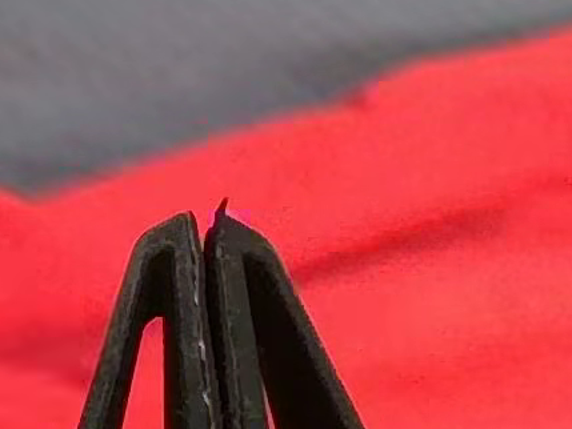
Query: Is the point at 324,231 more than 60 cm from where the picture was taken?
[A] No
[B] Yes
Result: [A]
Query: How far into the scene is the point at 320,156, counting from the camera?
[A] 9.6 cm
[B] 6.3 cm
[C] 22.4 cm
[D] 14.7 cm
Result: [C]
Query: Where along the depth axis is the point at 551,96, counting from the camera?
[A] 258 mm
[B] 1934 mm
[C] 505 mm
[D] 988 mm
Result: [A]
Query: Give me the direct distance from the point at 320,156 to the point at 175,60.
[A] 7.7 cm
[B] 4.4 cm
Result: [B]
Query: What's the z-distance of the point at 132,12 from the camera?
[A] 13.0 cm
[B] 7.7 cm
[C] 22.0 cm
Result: [C]
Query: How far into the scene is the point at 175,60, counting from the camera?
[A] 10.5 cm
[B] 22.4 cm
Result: [B]
